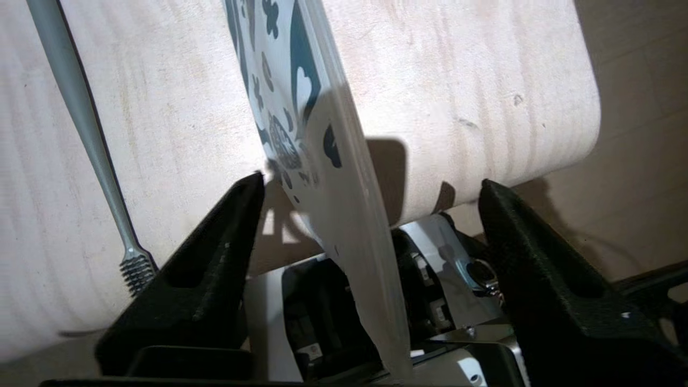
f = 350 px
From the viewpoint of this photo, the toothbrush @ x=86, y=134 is 16.1 centimeters away.
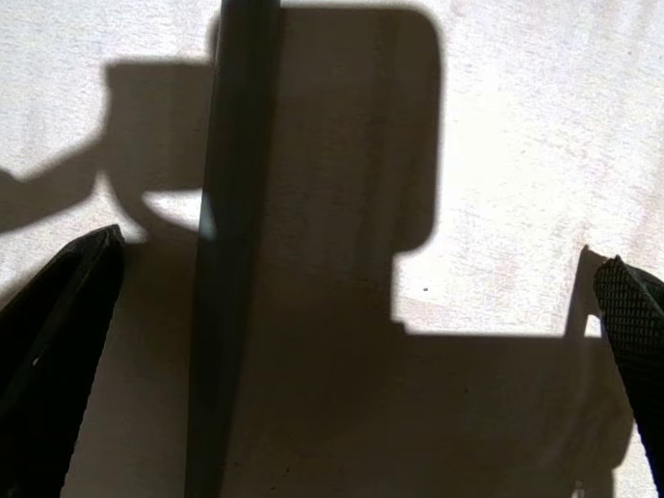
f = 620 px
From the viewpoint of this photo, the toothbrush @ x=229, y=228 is 11.7 centimeters away.
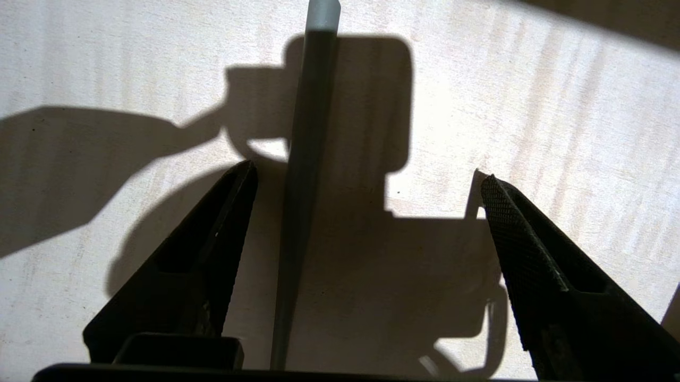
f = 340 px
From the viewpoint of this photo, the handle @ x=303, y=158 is 11.7 centimeters away.
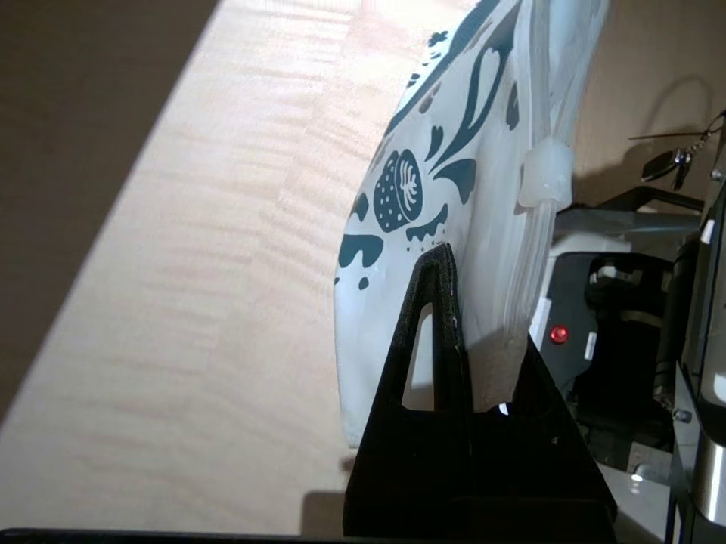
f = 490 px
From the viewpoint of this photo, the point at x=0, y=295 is 25.0 centimeters away.
